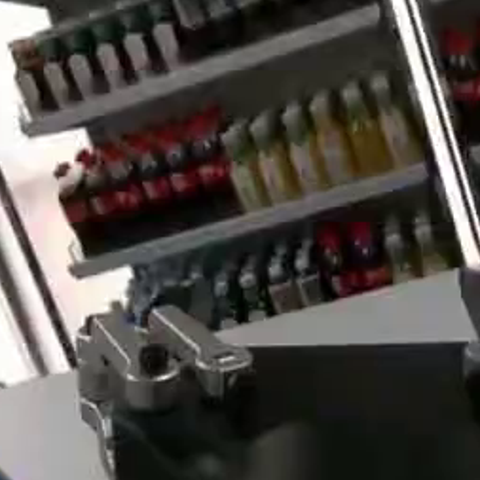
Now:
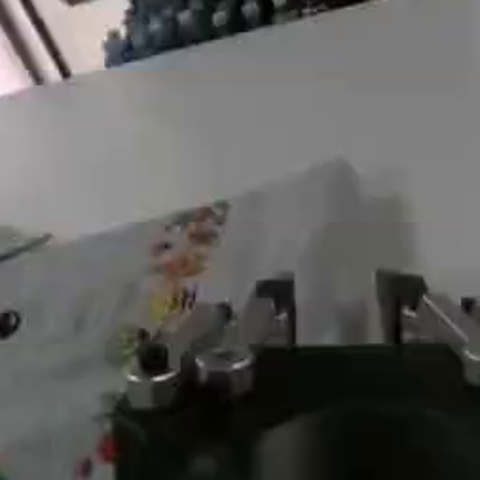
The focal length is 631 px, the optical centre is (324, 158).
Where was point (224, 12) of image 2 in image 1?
[224, 282]
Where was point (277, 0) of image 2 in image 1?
[273, 271]
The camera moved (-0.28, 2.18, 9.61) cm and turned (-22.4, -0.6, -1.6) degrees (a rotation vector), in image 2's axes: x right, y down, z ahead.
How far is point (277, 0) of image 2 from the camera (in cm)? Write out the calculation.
In image 1: (273, 271)
Lens distortion: small
Without the rotation = (273, 271) rotated by (22.4, 0.6, 1.6) degrees = (280, 20)
Disparity in y = 20 − 0 = 20 px
Pixels from centre = 20 − 158 = -138 px
Depth = (focal length × move down − pixels from centre × move ahead) ÷ disparity = (631 × 2.18 − (-138) × 9.61) ÷ 20 = (1375.58 − (-1326.18)) ÷ 20 = 2701.76 ÷ 20 = 135.1 cm
